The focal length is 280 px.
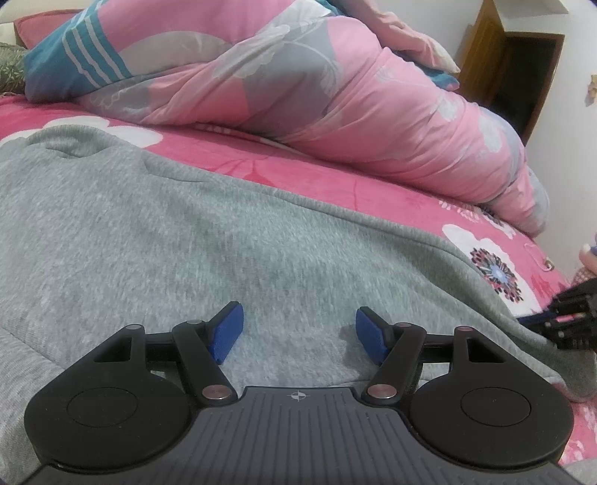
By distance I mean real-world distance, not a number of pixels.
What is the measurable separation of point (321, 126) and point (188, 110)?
0.19 m

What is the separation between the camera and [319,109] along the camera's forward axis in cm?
36.4

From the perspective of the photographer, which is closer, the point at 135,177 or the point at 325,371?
the point at 325,371

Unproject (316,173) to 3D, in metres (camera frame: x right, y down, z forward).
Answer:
(0.017, -0.108, 0.382)

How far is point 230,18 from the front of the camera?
27.3cm

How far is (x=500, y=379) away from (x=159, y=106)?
442mm

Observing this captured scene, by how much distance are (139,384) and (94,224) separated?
0.13 m

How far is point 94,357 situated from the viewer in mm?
64

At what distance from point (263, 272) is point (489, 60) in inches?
101.59

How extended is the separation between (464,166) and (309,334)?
0.50 m

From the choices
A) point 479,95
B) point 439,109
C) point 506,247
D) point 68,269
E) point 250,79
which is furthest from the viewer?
point 479,95

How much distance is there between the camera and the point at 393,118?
0.38m

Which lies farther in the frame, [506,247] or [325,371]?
[506,247]

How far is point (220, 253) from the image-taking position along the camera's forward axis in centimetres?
16.1

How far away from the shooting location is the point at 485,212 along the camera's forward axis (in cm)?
66.9

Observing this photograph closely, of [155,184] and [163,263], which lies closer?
[163,263]

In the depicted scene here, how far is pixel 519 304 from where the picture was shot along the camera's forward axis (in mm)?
306

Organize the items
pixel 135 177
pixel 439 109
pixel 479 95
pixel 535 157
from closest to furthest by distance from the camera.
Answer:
pixel 135 177
pixel 439 109
pixel 535 157
pixel 479 95

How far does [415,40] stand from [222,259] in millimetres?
657

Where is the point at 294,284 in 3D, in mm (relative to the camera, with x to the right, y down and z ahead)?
(-6, 20, 161)

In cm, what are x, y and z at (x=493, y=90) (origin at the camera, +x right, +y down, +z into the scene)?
(167.3, -141.8, 174.9)

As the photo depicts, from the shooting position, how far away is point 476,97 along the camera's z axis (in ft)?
5.62

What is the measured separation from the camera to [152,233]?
15.4 cm
